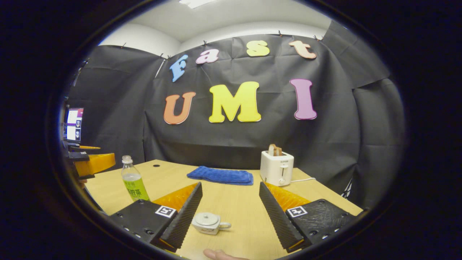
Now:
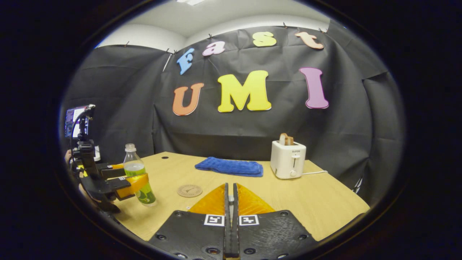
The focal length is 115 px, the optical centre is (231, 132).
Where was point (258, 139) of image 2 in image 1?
[248, 149]
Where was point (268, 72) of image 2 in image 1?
[259, 83]
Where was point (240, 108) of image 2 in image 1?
[231, 119]
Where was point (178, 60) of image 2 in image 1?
[171, 67]
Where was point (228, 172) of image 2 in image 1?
[219, 181]
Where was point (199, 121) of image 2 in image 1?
[190, 131]
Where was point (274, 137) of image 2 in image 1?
[263, 148]
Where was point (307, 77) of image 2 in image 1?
[297, 88]
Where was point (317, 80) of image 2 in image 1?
[306, 91]
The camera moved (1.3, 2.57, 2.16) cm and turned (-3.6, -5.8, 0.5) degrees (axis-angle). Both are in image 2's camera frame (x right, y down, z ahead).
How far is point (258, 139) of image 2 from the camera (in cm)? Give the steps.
Match in image 1: (248, 149)
Lens distortion: small
Without the rotation = (248, 149) rotated by (3.6, 5.8, -0.5) degrees = (260, 142)
Parallax in y = 142 - 139 = 3 px, too small to triangulate
Depth ≈ 66.2 cm
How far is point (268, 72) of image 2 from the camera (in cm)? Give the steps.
Match in image 1: (259, 83)
Lens distortion: too large to triangulate
Depth ≈ 63.5 cm
